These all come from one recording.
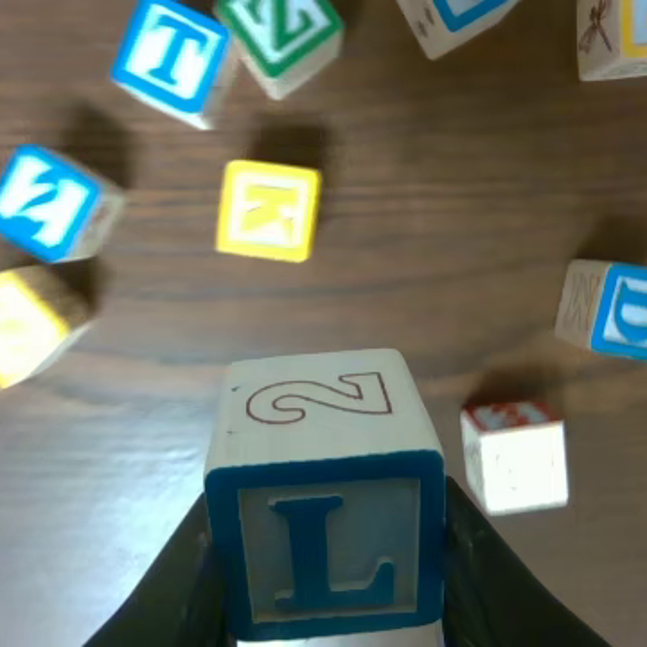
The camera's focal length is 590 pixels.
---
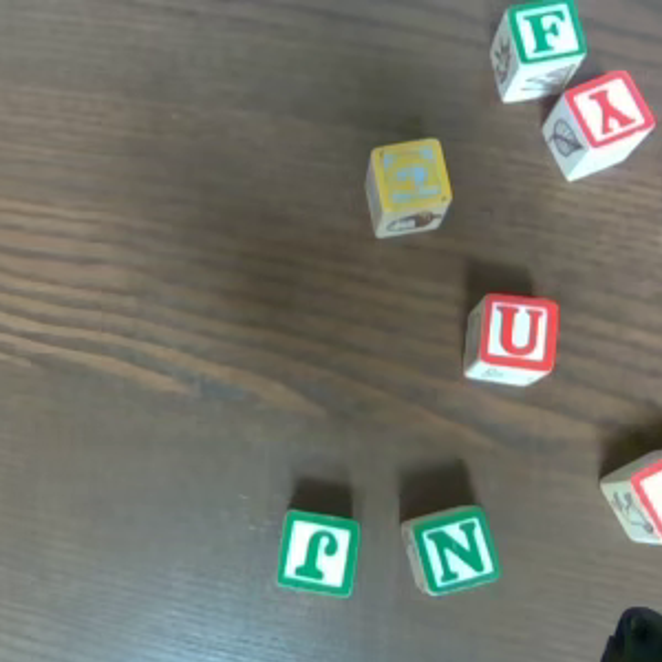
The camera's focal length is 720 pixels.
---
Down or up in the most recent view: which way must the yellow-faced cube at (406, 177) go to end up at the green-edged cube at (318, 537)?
down

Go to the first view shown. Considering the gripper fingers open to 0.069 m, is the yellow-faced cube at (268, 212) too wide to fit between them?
no

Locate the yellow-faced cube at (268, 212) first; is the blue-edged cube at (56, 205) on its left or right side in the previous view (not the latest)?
left

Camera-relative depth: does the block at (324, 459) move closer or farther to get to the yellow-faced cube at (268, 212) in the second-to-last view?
farther

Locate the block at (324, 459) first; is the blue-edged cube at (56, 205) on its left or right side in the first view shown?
left

